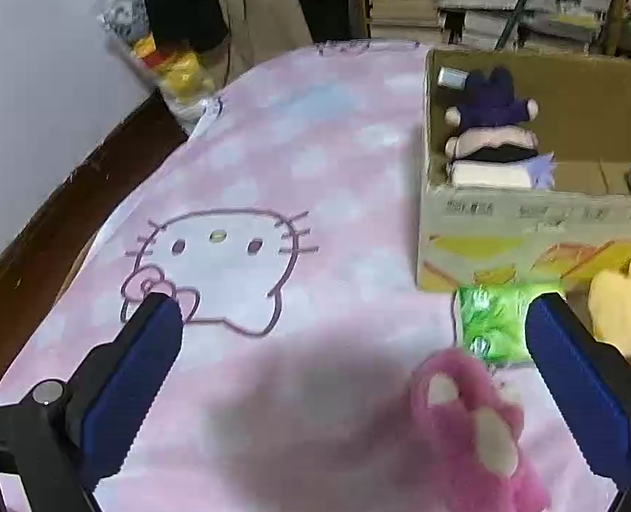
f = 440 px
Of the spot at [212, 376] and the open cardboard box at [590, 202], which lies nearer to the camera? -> open cardboard box at [590, 202]
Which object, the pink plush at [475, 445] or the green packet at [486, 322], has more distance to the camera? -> green packet
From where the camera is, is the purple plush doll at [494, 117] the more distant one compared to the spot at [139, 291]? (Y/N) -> N
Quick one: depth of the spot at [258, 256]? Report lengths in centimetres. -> 35.0
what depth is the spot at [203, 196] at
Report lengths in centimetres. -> 41.4
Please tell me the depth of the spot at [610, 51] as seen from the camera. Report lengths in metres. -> 0.869
